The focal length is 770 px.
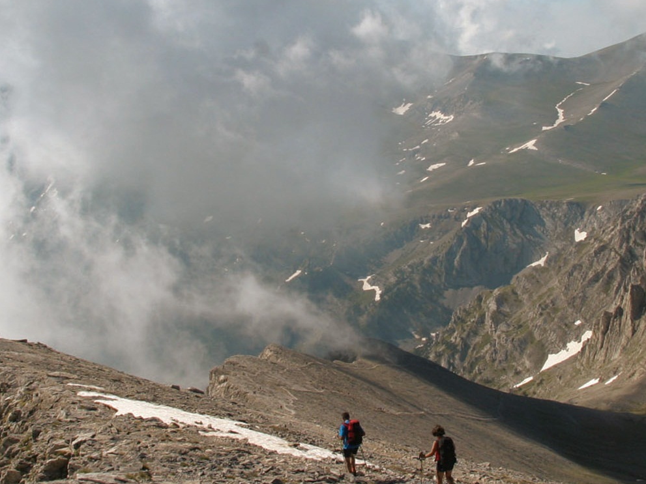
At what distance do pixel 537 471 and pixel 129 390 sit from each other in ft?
157

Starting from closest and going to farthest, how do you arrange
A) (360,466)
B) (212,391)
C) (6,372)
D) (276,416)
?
(360,466) < (6,372) < (276,416) < (212,391)

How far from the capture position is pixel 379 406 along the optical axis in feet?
258

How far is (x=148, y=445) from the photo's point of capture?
25130 millimetres

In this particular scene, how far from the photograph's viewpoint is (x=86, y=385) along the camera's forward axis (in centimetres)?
3577

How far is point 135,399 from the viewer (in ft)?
115

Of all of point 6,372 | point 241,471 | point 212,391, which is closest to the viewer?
point 241,471

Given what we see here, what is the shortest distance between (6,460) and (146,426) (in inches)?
186

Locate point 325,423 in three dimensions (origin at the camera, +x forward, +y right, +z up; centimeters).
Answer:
(5888, 29, -1359)

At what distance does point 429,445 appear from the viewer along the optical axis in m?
60.4

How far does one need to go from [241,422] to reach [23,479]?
13083 mm

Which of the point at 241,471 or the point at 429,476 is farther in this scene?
the point at 429,476

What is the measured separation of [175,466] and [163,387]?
21158 millimetres

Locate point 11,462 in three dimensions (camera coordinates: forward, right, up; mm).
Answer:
(26674, -10299, -7315)

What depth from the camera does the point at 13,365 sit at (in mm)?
37236

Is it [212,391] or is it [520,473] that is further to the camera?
[212,391]

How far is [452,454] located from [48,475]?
39.9ft

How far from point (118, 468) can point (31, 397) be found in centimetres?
1118

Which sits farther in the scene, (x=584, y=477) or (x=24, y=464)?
(x=584, y=477)

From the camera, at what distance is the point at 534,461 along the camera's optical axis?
78099mm

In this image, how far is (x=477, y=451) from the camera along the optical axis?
233 feet

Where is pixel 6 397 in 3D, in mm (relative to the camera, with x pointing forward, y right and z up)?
(33574, -13278, -6535)

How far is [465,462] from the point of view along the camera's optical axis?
3832 cm
